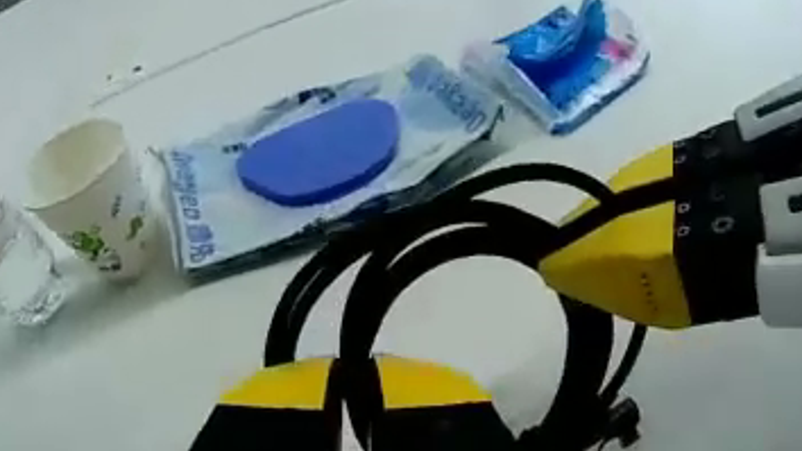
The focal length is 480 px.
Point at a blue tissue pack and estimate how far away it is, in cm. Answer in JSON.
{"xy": [560, 66], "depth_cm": 32.2}
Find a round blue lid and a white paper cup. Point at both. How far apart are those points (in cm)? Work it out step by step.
Round blue lid: pixel (316, 162), depth ≈ 30.1 cm
White paper cup: pixel (89, 186), depth ≈ 21.9 cm
Difference in the image plane ≈ 11.3 cm
Depth difference = 30.1 - 21.9 = 8.2 cm
Straight-line distance = sqrt(difference in the image plane^2 + depth difference^2) = sqrt(11.3^2 + 8.2^2) = 14.0 cm
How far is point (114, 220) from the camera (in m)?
0.24
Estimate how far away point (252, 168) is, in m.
0.31
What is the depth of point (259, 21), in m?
0.48
